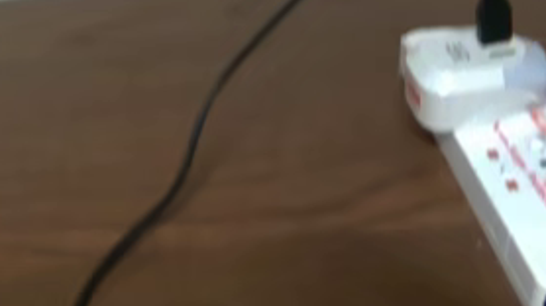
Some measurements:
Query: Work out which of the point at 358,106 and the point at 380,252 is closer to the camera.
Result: The point at 380,252
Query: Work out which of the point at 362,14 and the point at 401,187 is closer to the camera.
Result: The point at 401,187
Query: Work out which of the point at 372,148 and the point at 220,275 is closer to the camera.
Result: The point at 220,275
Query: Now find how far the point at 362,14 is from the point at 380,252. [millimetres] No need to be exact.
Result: 244 mm
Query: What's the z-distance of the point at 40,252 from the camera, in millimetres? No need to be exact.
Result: 333 mm
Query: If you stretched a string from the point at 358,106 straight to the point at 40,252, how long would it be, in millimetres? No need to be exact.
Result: 209 mm
